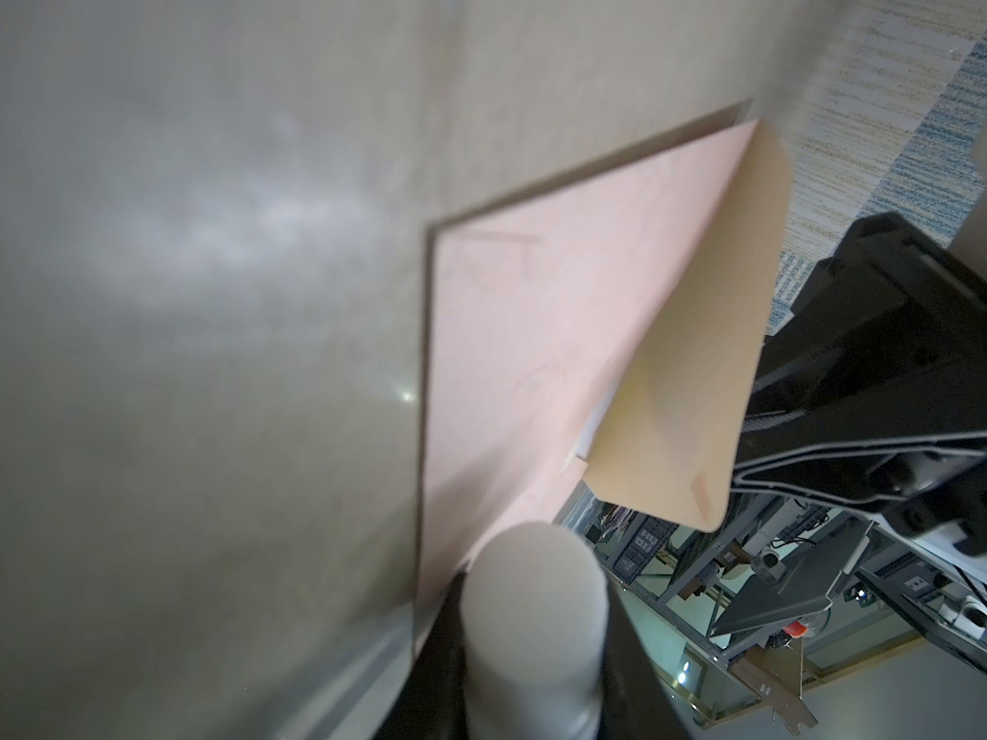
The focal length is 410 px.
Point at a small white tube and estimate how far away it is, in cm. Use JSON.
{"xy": [535, 589], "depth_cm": 6.4}
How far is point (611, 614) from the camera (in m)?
0.078
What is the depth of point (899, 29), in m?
0.462
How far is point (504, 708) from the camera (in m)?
0.060
